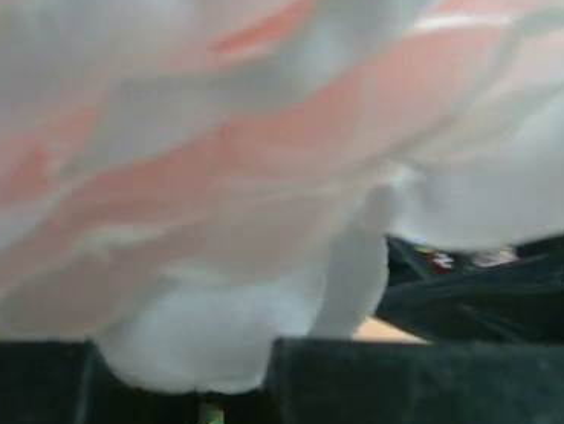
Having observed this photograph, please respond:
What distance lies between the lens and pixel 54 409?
0.106 ft

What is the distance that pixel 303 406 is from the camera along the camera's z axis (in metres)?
0.034

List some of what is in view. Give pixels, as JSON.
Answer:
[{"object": "large pale pink bloom", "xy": [182, 45]}]

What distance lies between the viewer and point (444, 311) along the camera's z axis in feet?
0.947

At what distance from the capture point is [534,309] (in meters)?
0.277

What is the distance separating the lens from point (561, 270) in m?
0.267

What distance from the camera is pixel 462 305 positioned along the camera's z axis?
0.284 metres

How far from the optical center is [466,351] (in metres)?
0.036
